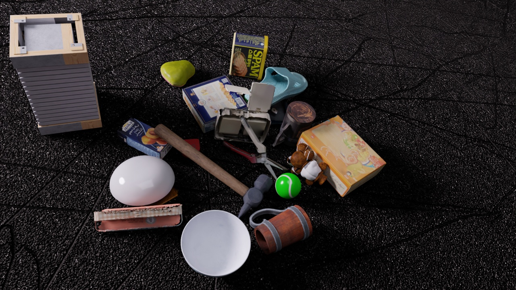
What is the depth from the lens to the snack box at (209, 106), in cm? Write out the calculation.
Opposite edges: (196, 121), (240, 95)
Actual size parallel to the image plane ≈ 14.7 cm
Size in pixels = sqrt((240 - 196)^2 + (121 - 95)^2) = 51 px
Focal length ≈ 370 px
Distance from the camera = focal length * actual size / size in pixels = 370 * 14.7 / 51 = 106.6 cm
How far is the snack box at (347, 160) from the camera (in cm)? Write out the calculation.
Opposite edges: (316, 125), (365, 182)
Actual size parallel to the image plane ≈ 20.6 cm
Size in pixels = sqrt((365 - 316)^2 + (182 - 125)^2) = 75 px
Distance from the camera = focal length * actual size / size in pixels = 370 * 20.6 / 75 = 101.6 cm
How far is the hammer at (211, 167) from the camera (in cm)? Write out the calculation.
Opposite edges: (159, 124), (246, 212)
Actual size parallel to the image plane ≈ 30.8 cm
Size in pixels = sqrt((246 - 159)^2 + (212 - 124)^2) = 124 px
Distance from the camera = focal length * actual size / size in pixels = 370 * 30.8 / 124 = 91.9 cm
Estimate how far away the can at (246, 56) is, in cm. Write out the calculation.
Opposite edges: (252, 34), (247, 77)
Actual size parallel to the image plane ≈ 13.5 cm
Size in pixels = sqrt((252 - 247)^2 + (77 - 34)^2) = 43 px
Distance from the camera = focal length * actual size / size in pixels = 370 * 13.5 / 43 = 116.2 cm
